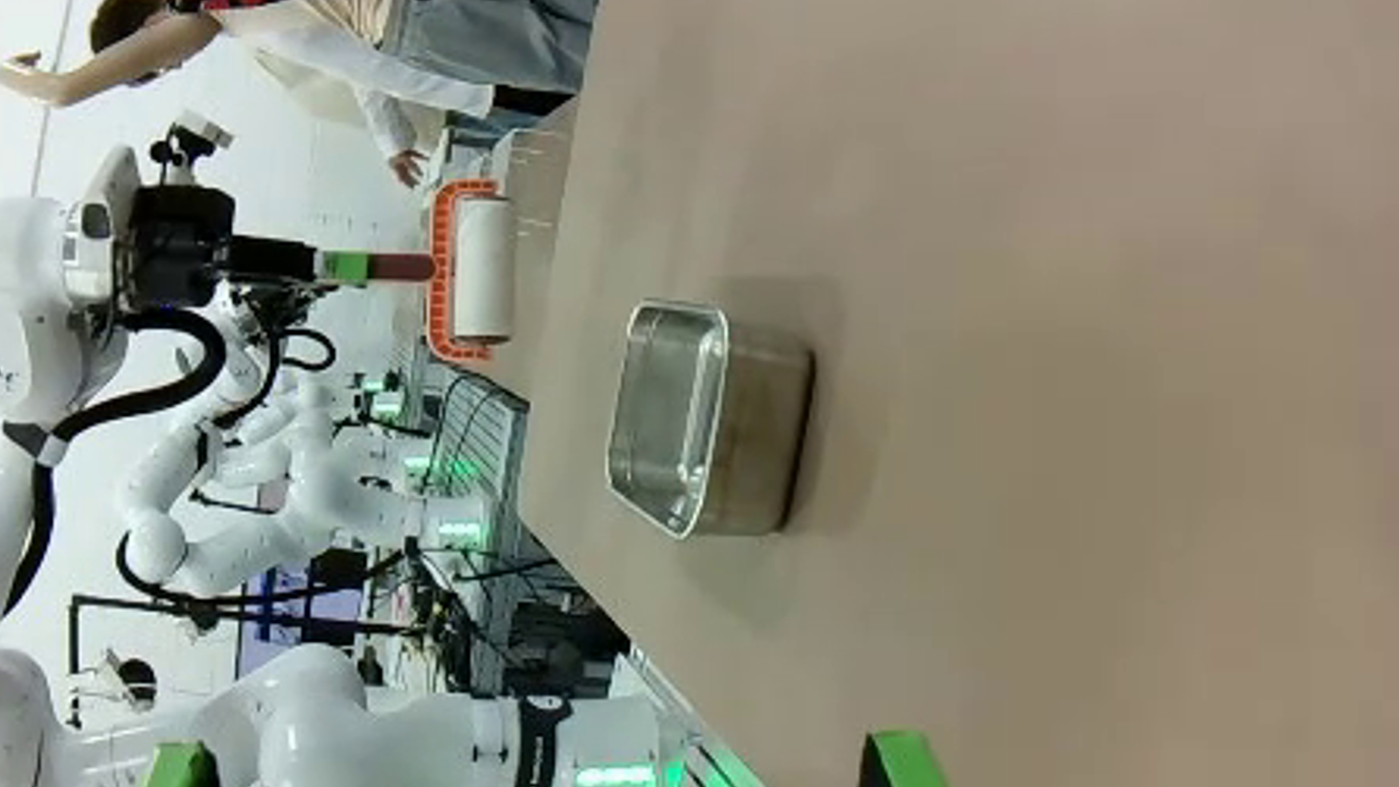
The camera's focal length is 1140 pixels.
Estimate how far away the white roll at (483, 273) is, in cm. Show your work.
True span ~ 10.5 cm
Endpoints: (483, 199), (483, 340)
Span in pixels = 340 - 199 = 141 px
Distance = focal length * true span / span in pixels = 1140 * 10.5 / 141 = 84.9 cm
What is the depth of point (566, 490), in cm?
106.6
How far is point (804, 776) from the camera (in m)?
0.55
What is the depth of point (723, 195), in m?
0.77
